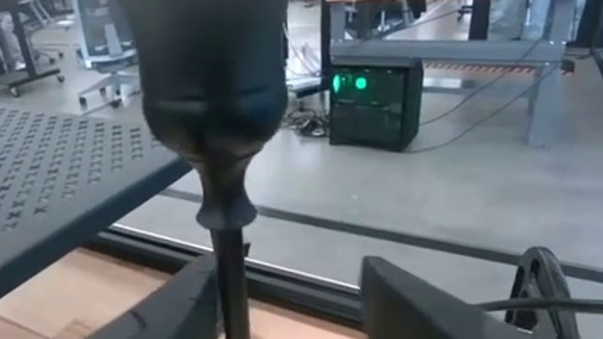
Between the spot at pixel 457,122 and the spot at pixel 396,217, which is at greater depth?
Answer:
the spot at pixel 457,122
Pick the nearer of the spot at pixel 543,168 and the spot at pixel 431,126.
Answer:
the spot at pixel 543,168
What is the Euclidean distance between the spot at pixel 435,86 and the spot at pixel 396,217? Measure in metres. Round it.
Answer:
1.8 metres
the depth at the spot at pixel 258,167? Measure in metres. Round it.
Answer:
2.5 metres
